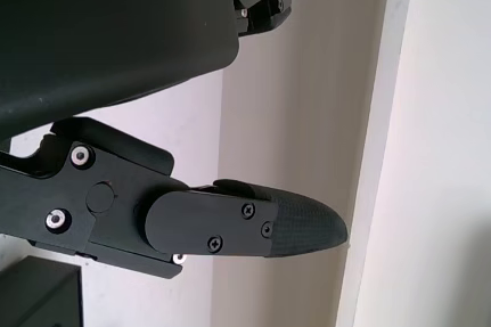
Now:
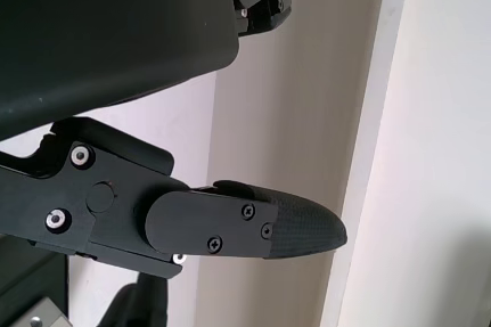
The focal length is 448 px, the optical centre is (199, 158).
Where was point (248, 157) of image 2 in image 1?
[258, 157]
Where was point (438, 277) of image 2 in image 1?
[454, 269]
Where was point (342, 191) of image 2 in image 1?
[354, 188]
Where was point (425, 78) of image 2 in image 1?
[434, 70]
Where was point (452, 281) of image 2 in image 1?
[469, 273]
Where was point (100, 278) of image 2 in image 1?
[114, 290]
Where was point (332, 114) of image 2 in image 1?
[340, 110]
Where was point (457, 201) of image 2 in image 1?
[471, 192]
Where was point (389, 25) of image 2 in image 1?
[395, 20]
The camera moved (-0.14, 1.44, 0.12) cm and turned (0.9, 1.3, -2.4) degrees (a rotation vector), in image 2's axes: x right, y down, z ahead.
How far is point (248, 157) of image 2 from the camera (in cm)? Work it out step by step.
Match in image 1: (258, 157)
Lens distortion: small
Corrected for the turn = (258, 157) rotated by (-0.9, -1.3, 2.4) degrees = (248, 166)
Disparity in y = 166 − 157 = 9 px, too small to triangulate
Estimated depth ≈ 69.1 cm
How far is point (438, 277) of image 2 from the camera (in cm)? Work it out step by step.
Match in image 1: (454, 269)
Lens distortion: small
Corrected for the turn = (454, 269) rotated by (-0.9, -1.3, 2.4) degrees = (437, 285)
Disparity in y = 285 − 277 = 8 px, too small to triangulate
Estimated depth ≈ 69.9 cm
